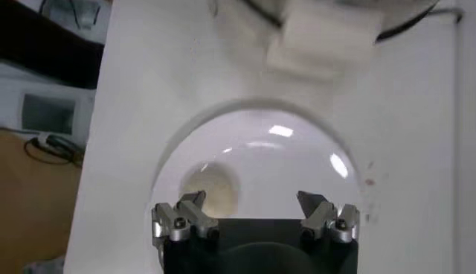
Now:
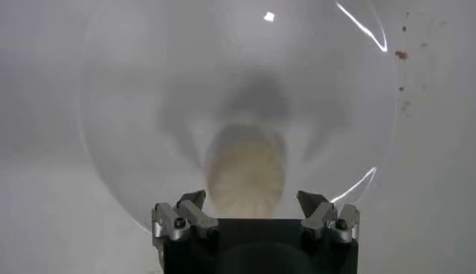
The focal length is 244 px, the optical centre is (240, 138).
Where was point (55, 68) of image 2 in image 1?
[132, 190]
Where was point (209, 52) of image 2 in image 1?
[235, 182]
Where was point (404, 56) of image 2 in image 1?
[371, 183]
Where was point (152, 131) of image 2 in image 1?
hidden
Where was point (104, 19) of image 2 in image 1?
[171, 165]
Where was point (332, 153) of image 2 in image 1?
hidden
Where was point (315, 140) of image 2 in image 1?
hidden
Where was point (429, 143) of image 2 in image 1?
[395, 248]
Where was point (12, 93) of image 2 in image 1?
[103, 206]
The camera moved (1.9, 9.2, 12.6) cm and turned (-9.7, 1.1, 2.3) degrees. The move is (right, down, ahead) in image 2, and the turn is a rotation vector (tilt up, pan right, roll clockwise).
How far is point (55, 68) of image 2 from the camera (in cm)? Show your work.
In image 1: (132, 190)
Lens distortion: small
With the camera's turn undone = (132, 190) rotated by (9.7, -1.1, -2.3) degrees = (130, 152)
Disparity in y = 152 - 68 = 84 px
Pixels from centre = 152 - 138 = 14 px
Depth = (focal length * move down - pixels from centre * move ahead) / disparity = (244 * 9.2 - 14 * 12.6) / 84 = (2244.8 - 176.4) / 84 = 2068.4 / 84 = 24.6 cm
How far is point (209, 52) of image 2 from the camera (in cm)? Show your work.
In image 1: (235, 182)
Lens distortion: small
With the camera's turn undone = (235, 182) rotated by (9.7, -1.1, -2.3) degrees = (231, 141)
Disparity in y = 141 - 52 = 89 px
Pixels from centre = 141 - 138 = 3 px
Depth = (focal length * move down - pixels from centre * move ahead) / disparity = (244 * 9.2 - 3 * 12.6) / 89 = (2244.8 - 37.8) / 89 = 2207 / 89 = 24.8 cm
